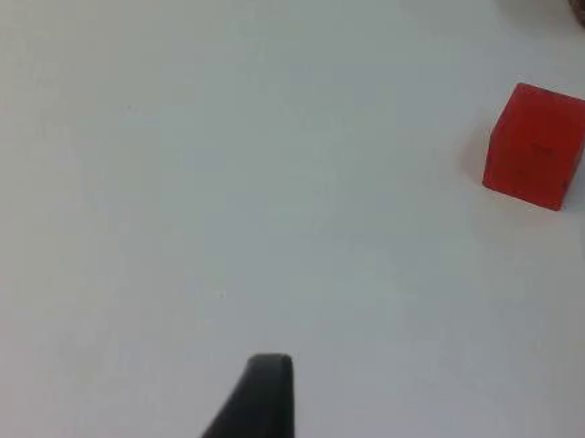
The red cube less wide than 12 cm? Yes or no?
Yes
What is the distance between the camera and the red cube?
47.0 cm
